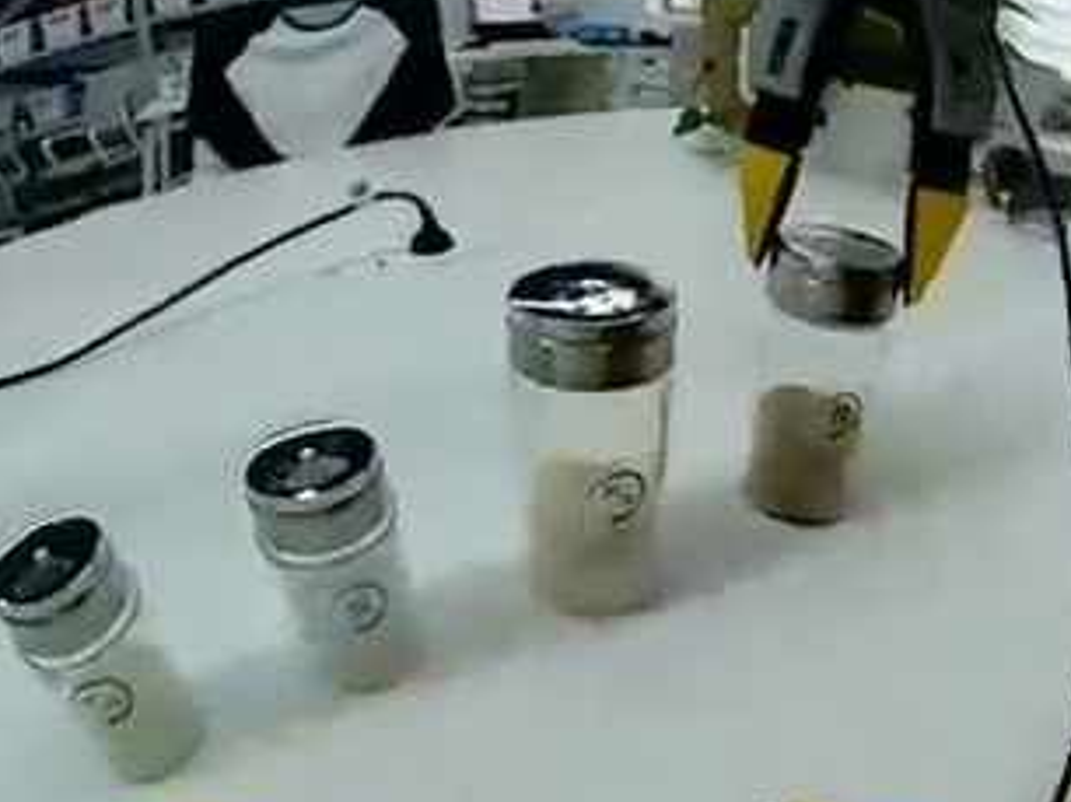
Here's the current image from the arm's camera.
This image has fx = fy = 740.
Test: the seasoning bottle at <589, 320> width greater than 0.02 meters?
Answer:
Yes.
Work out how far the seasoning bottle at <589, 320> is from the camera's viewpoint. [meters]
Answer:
About 0.211 meters from the camera.
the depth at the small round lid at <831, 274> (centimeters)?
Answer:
The depth is 24.9 centimeters.
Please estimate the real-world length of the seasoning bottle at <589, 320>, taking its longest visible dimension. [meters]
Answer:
I'd say 0.130 meters.
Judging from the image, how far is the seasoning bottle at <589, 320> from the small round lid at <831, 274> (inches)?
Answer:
Roughly 4.2 inches.
